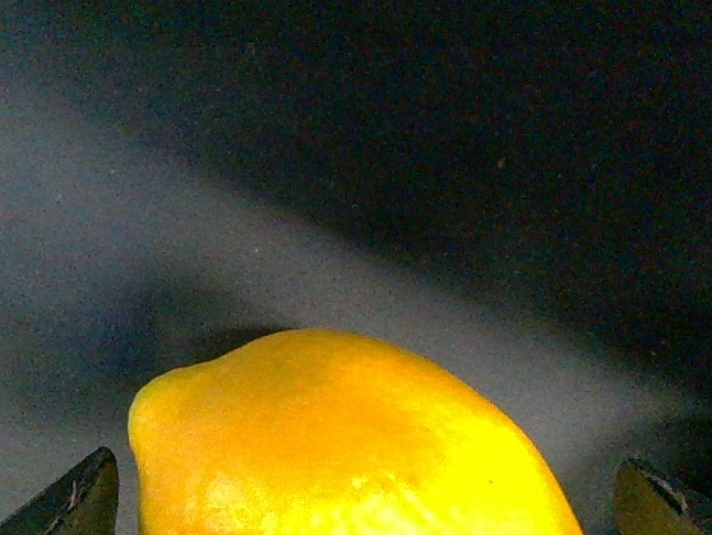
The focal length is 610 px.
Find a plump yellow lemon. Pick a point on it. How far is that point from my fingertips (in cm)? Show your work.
Where the fingertips would meet: pixel (363, 474), depth ≈ 10.0 cm
Plump yellow lemon: pixel (362, 499), depth ≈ 7.6 cm
Forward = object depth − fingertip depth = 7.6 − 10.0 = -2.4 cm
Right of the fingertips ≈ -0.2 cm
Down from the fingertips ≈ -0.2 cm
Straight-line distance = √(forward² + right² + down²) = √((-2.4)² + (-0.2)² + (-0.2)²) = 2.4 cm
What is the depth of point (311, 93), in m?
0.126
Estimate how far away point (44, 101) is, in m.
0.116
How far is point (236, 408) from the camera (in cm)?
8.5
